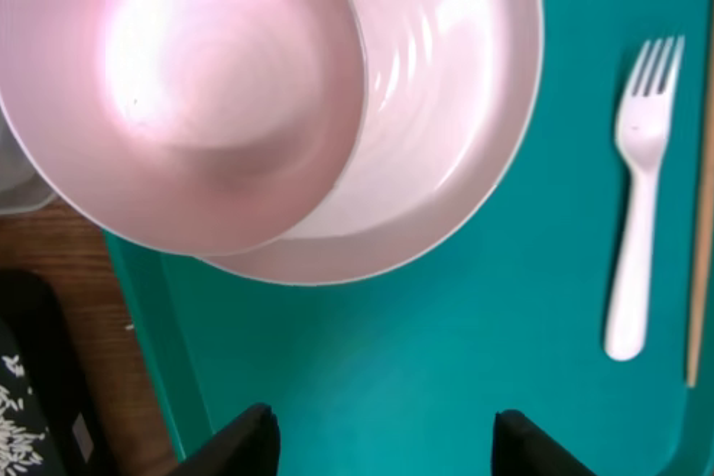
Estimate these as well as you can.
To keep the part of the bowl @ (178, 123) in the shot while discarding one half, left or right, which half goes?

right

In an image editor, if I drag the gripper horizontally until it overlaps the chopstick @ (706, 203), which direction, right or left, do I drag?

right

